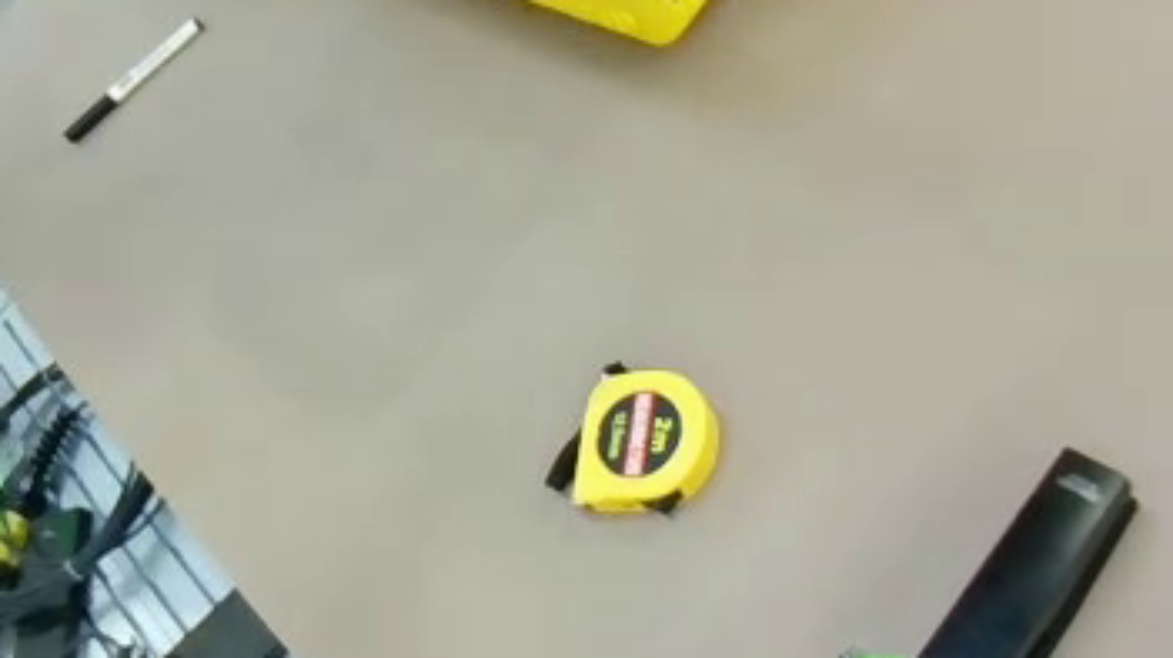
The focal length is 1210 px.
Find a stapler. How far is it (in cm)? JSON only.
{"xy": [1027, 606], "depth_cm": 36.9}
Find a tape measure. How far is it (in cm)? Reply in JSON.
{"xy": [639, 439], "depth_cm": 50.1}
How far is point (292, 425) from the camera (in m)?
0.64
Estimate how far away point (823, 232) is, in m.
0.53
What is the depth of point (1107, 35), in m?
0.49
